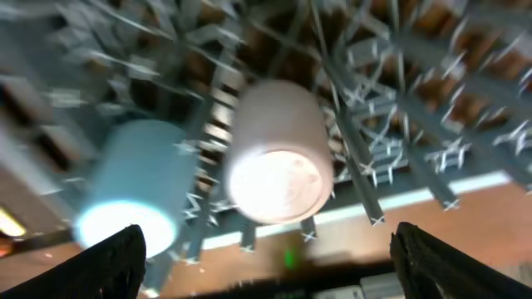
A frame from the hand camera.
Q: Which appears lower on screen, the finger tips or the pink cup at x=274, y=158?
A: the finger tips
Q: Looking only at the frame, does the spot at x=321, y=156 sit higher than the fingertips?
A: yep
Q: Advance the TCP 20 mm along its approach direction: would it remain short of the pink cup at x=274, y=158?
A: yep
